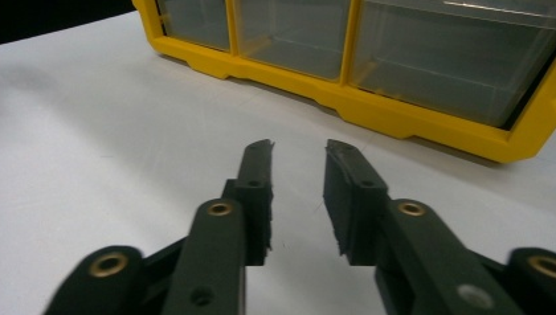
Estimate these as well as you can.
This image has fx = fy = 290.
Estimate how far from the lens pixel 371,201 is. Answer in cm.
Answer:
7.8 cm
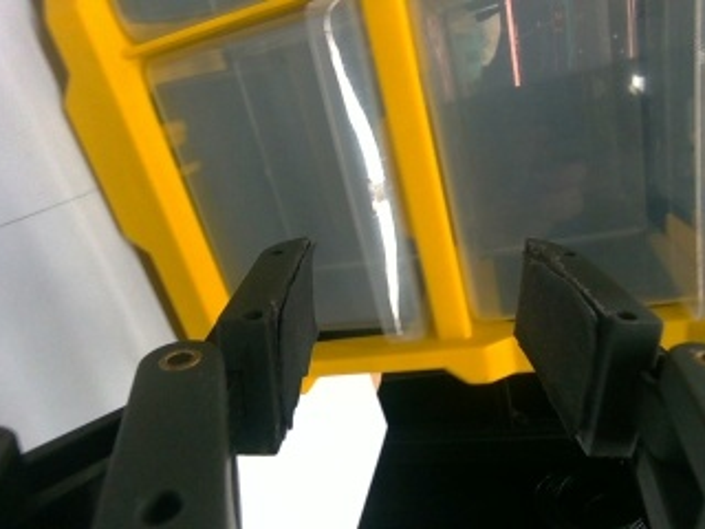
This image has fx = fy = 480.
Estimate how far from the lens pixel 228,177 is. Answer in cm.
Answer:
17.6 cm
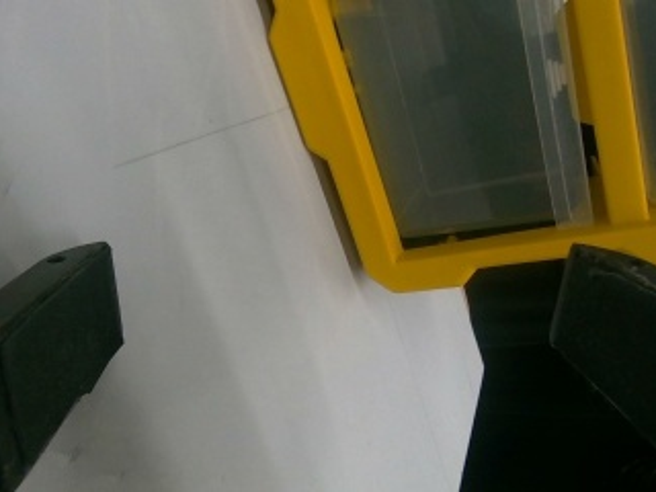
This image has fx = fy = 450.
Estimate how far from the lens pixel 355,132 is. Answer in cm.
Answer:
19.1 cm
